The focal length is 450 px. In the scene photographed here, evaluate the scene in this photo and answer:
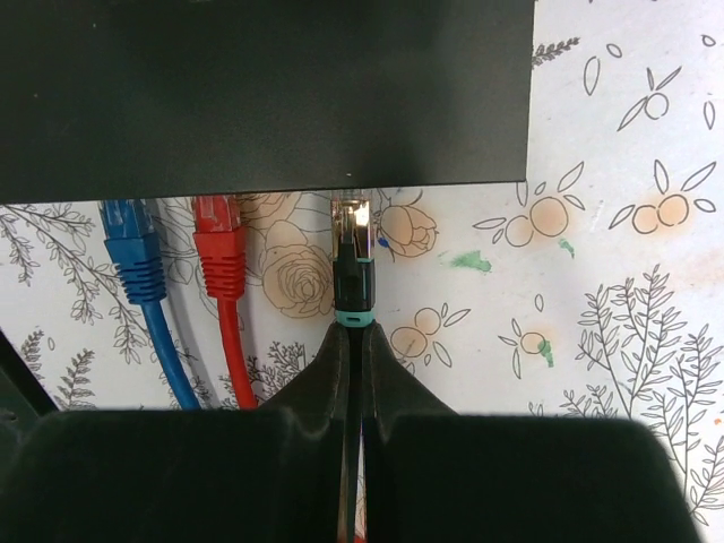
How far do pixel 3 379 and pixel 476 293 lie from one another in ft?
0.607

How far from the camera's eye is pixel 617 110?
0.127 m

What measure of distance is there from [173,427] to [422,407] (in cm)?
5.4

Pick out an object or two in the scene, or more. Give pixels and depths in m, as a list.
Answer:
- red plug (217,242): 0.131 m
- blue plug (134,242): 0.135 m
- switch (261,92): 0.109 m

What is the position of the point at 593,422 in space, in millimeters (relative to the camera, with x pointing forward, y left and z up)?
(34, -18, -11)

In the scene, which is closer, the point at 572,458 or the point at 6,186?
the point at 572,458

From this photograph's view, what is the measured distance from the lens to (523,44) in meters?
0.104

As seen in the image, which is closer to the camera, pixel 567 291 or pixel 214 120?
pixel 214 120

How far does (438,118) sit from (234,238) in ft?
0.219

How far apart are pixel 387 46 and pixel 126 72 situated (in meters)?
0.065

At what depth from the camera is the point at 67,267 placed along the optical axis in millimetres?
156

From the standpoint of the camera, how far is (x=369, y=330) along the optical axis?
13.3cm

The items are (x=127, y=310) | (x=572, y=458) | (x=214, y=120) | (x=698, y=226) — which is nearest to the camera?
(x=572, y=458)

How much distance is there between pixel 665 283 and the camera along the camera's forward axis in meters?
0.140

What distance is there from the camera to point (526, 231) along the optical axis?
0.139 m

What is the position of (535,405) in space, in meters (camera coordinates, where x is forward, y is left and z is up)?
(0.157, -0.062, -0.046)

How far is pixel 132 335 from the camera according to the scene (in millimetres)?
162

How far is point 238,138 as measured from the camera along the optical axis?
113 millimetres
